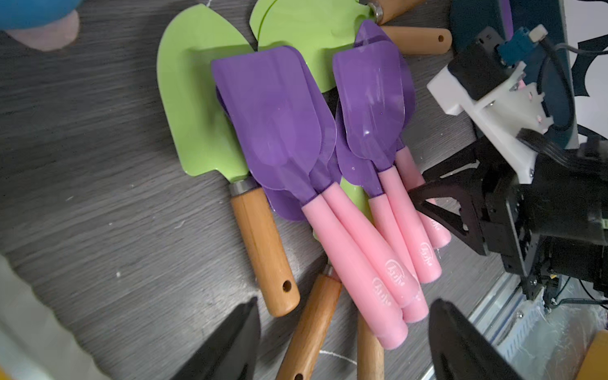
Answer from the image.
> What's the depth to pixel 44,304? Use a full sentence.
From the viewpoint of this photo, pixel 44,304 is 163 mm away.
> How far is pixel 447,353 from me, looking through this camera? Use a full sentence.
The estimated depth of pixel 447,353 from the camera is 84 mm.
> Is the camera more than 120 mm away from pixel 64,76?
yes
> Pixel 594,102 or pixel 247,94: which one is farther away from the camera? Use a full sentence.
Seen from the camera, of pixel 594,102 and pixel 247,94 the further one is pixel 594,102.
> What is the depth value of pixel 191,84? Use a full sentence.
In camera coordinates, pixel 191,84 has a depth of 166 mm.
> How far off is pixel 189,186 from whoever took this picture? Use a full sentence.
Looking through the camera, pixel 189,186 is about 186 mm away.
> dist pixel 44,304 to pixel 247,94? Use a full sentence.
The segment joining pixel 44,304 and pixel 247,94 has a length of 145 mm.
